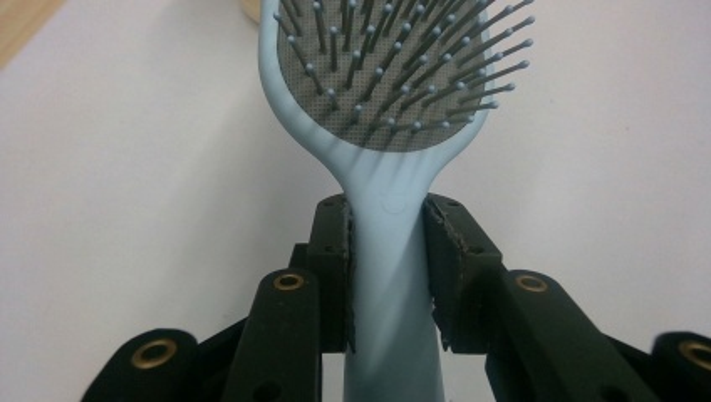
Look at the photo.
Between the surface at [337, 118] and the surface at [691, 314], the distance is 8.5 in.
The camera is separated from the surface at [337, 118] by 3.6 in.
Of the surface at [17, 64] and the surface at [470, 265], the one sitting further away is the surface at [17, 64].
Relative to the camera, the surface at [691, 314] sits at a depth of 7.3 in.
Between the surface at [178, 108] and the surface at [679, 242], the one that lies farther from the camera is the surface at [178, 108].
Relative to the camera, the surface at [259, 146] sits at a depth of 9.2 in.
